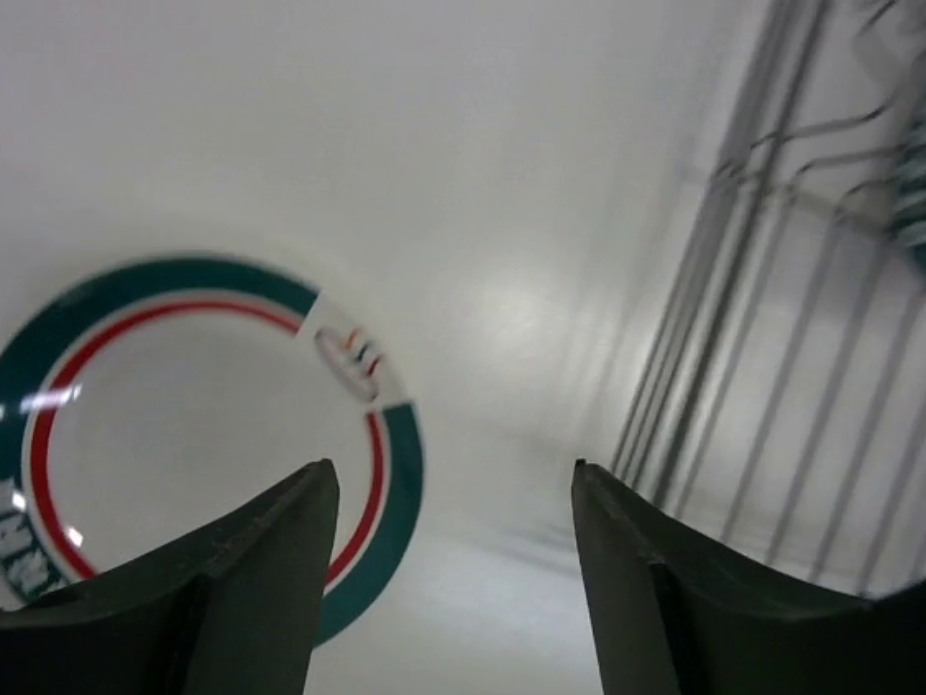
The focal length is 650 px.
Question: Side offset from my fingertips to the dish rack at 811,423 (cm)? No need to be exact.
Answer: Best guess: 20 cm to the right.

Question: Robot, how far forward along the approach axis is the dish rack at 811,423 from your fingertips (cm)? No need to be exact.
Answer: 14 cm forward.

